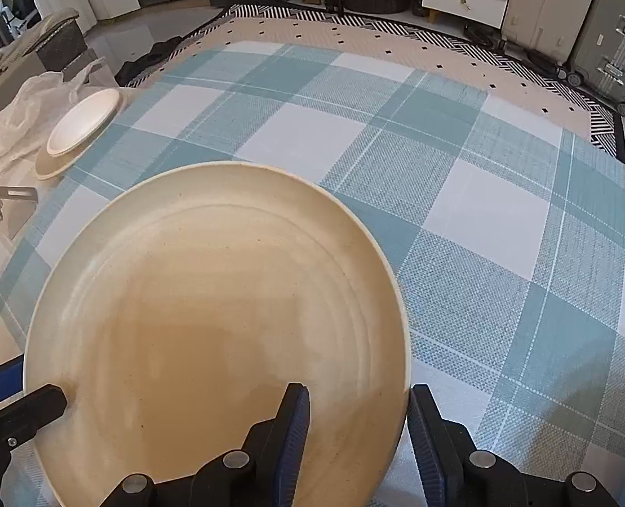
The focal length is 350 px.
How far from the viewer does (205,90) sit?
349 mm

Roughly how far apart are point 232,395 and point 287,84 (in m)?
0.30

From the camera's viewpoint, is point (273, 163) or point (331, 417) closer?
point (331, 417)

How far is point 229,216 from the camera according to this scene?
0.617 ft

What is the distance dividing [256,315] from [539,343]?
0.565 ft

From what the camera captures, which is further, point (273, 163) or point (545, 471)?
point (273, 163)

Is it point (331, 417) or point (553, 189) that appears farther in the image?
point (553, 189)

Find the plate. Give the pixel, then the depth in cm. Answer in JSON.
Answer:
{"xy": [204, 325], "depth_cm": 17.5}

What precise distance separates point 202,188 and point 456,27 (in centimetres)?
185.5

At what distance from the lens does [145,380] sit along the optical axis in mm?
165

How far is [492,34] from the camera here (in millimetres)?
1254

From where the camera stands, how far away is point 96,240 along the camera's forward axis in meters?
0.18

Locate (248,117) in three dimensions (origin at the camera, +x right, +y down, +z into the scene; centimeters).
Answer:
(-6.2, -12.9, 30.6)

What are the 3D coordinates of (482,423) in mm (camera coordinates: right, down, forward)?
(95, 94, 161)

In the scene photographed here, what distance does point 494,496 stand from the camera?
0.167 ft

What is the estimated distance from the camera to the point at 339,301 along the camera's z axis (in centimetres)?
16.1

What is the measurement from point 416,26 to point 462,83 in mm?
1517

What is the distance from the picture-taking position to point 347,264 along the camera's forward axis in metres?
0.16
